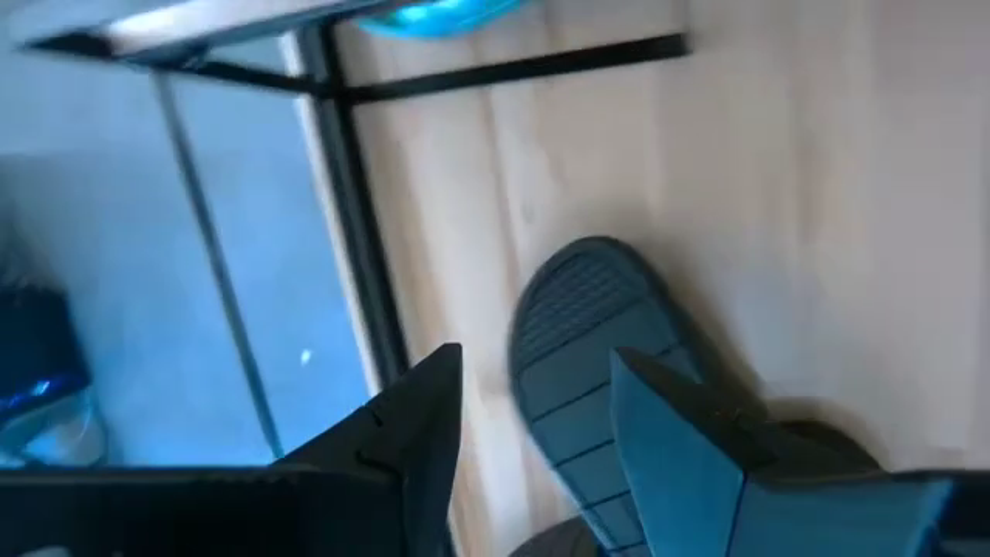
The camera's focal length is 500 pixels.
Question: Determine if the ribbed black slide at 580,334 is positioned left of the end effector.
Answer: No.

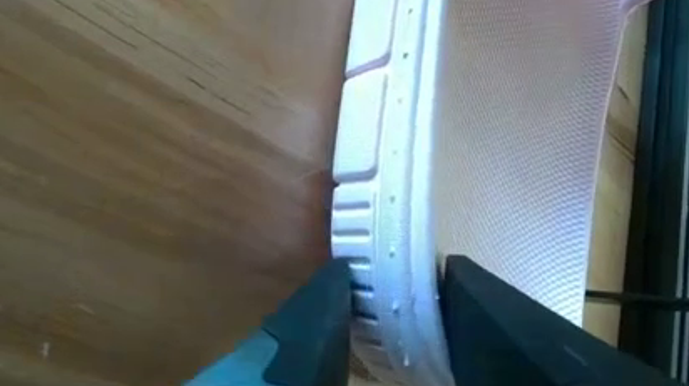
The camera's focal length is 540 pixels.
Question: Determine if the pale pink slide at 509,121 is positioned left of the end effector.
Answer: No.

